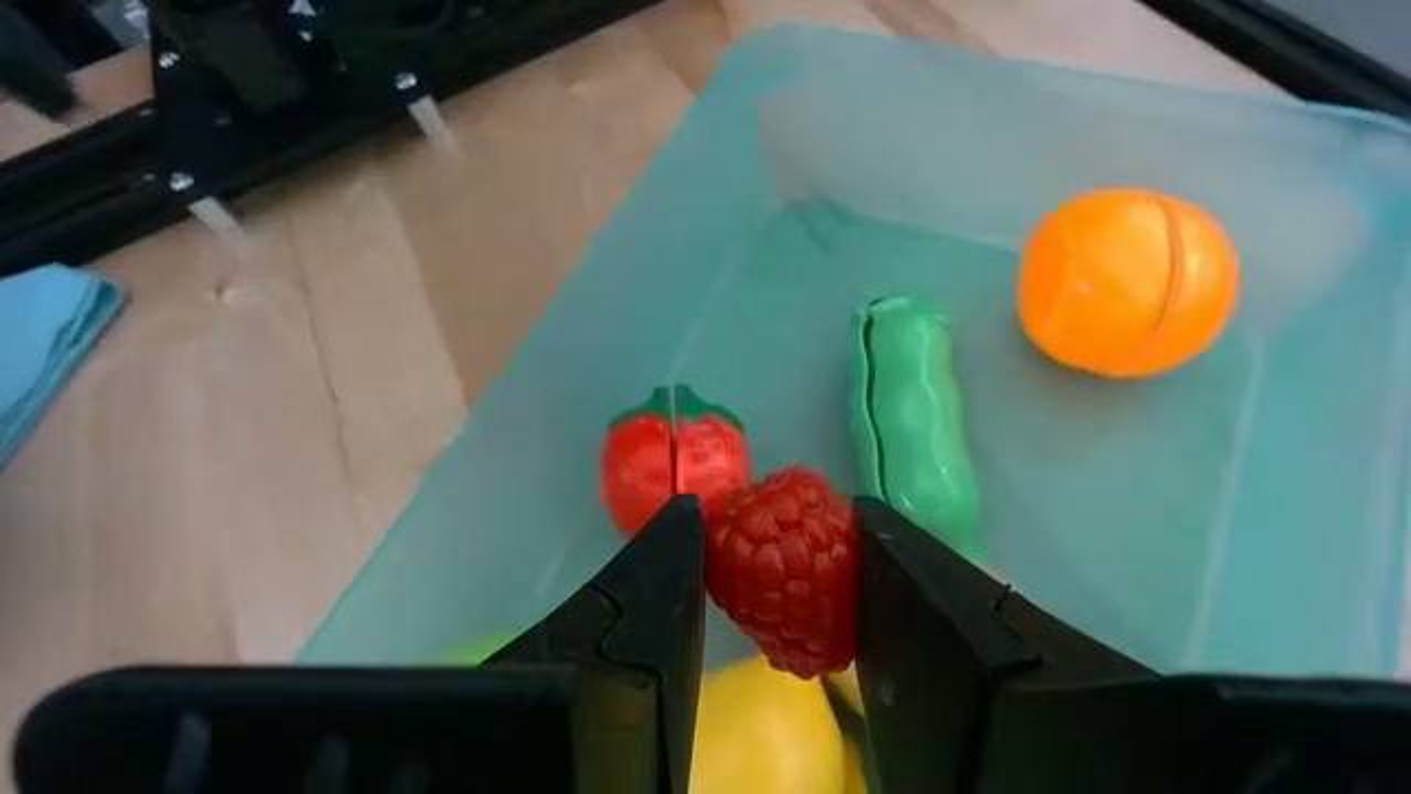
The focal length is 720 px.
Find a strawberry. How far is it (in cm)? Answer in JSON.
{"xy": [671, 459], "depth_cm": 18.6}
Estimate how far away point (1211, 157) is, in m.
0.199
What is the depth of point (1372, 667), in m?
0.173
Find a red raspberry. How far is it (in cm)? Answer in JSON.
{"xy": [785, 561], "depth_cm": 9.3}
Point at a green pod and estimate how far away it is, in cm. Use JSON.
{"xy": [916, 431], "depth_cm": 19.2}
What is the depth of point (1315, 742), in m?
0.036
